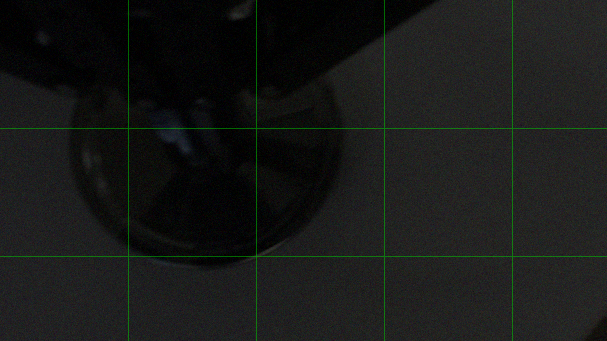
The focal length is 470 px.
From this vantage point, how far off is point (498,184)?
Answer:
196 mm
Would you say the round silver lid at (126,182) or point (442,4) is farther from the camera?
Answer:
point (442,4)
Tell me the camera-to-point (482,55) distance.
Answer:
213 mm
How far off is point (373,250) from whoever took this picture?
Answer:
187 mm
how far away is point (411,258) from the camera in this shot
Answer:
186 mm
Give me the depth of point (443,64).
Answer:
210 mm
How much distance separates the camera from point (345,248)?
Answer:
186 mm
